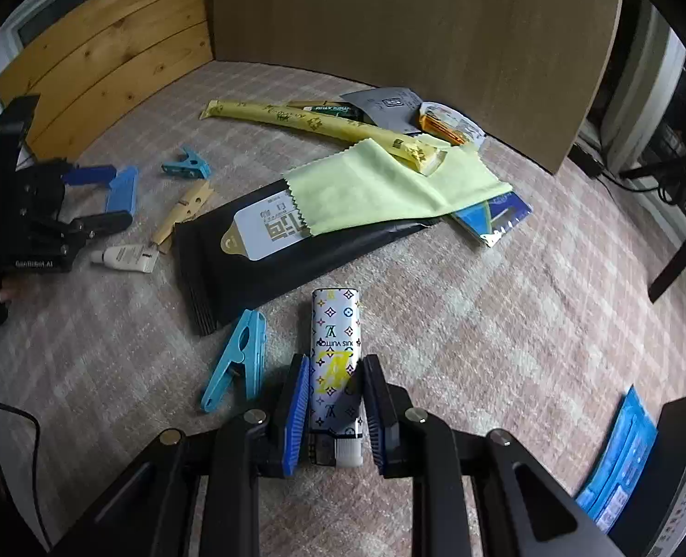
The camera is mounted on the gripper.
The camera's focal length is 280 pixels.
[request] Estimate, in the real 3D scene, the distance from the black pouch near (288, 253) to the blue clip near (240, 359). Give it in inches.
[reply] 2.3 in
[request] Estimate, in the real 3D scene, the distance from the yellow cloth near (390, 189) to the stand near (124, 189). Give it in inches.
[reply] 9.3 in
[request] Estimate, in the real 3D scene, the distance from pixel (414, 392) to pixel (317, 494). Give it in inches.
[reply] 2.6 in
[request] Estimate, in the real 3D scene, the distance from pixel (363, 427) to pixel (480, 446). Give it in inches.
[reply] 2.3 in
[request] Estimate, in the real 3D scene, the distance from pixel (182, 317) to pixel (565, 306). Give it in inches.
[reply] 8.9 in
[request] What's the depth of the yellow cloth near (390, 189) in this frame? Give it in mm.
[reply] 159 mm
